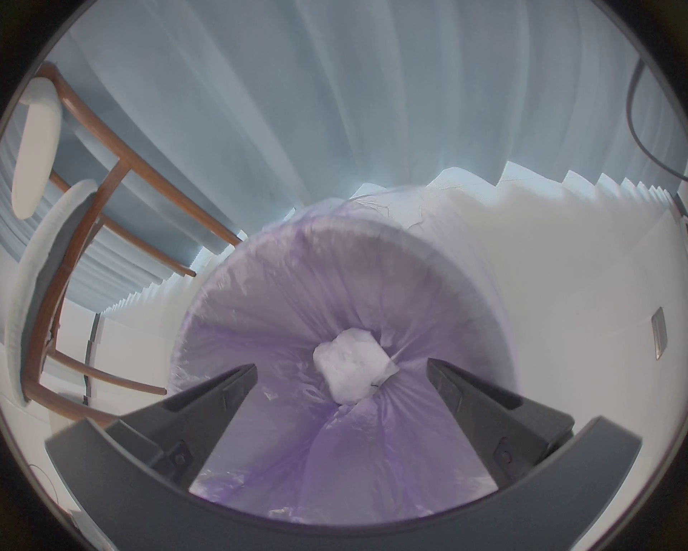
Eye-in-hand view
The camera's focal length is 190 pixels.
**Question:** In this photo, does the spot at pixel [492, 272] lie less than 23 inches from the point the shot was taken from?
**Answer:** yes

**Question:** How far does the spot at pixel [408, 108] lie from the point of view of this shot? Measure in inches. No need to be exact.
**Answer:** It's 9 inches away.

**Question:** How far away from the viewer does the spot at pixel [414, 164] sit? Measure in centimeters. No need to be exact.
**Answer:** Around 34 centimeters.

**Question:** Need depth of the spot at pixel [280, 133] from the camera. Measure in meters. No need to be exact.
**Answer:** Estimated at 0.27 meters.

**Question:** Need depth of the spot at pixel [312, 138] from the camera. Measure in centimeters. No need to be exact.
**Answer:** 31 centimeters.

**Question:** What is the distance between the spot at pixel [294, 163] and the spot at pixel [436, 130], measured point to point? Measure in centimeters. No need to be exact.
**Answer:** Looks like 30 centimeters.

